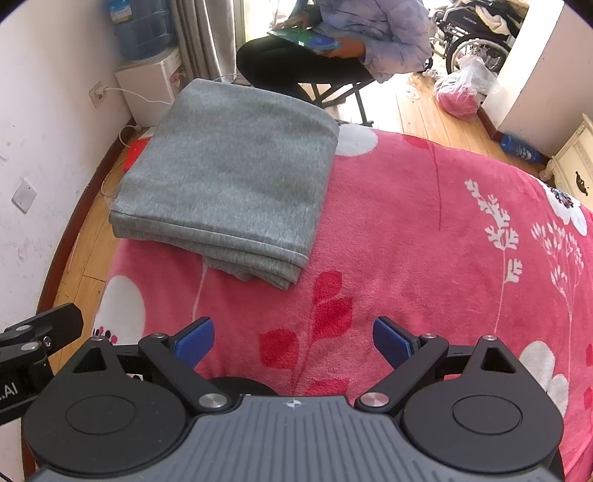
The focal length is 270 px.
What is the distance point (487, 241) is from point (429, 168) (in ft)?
0.46

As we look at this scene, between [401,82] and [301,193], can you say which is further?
[401,82]

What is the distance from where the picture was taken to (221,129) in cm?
30.2

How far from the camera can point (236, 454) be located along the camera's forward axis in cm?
4.0

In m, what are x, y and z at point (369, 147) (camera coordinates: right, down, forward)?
(0.108, -0.155, 0.375)

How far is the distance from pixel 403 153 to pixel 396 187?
70 millimetres

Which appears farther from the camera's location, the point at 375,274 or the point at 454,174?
the point at 454,174

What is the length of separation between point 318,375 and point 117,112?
4.129ft

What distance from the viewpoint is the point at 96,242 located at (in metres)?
0.81

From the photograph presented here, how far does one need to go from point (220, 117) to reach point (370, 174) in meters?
0.21

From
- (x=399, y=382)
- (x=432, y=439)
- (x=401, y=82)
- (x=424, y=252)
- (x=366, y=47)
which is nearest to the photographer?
(x=432, y=439)

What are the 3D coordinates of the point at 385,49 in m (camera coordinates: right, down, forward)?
(0.268, -0.608, 0.629)

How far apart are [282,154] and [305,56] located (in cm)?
56.5

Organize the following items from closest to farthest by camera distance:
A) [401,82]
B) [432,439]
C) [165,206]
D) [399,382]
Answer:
[432,439], [399,382], [165,206], [401,82]

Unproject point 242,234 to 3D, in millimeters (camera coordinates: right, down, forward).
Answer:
(-52, -17, 263)

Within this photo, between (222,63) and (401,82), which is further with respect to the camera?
(401,82)

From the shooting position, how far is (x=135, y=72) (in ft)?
2.56

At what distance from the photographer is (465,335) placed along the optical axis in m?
0.28

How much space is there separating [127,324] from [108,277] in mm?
77

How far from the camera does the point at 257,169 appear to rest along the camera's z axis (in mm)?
295

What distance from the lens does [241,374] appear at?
0.26m

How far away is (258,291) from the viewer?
0.939 feet

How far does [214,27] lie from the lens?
2.815ft
